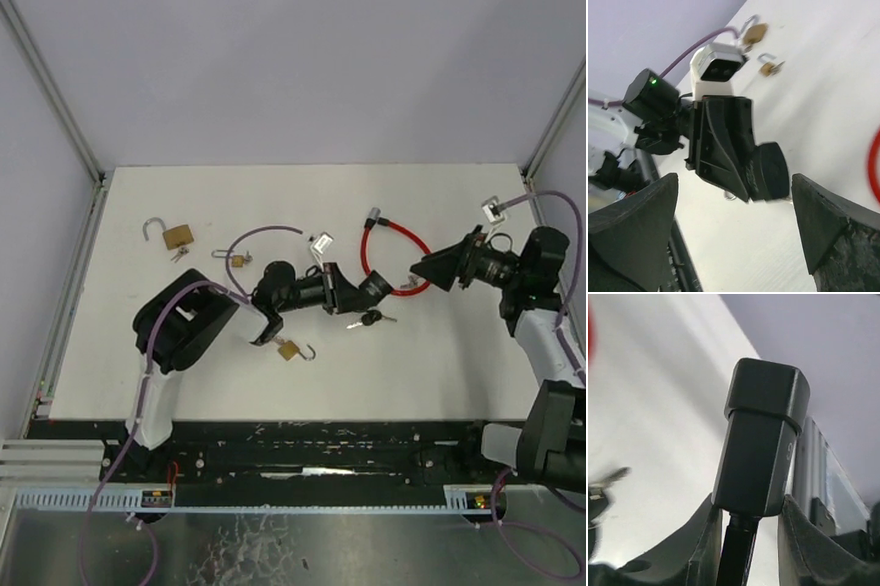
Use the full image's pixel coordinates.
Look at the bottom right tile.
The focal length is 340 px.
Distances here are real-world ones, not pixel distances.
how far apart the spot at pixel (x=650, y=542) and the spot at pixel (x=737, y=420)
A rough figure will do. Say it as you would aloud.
seventeen centimetres
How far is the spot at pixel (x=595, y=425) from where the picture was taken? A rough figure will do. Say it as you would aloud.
twenty-four centimetres
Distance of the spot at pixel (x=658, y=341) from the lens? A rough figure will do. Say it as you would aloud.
thirty-five centimetres
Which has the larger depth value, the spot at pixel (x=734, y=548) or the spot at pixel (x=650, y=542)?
the spot at pixel (x=650, y=542)
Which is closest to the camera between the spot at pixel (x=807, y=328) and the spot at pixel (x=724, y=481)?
the spot at pixel (x=724, y=481)
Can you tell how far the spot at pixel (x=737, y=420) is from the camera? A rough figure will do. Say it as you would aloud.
ten centimetres
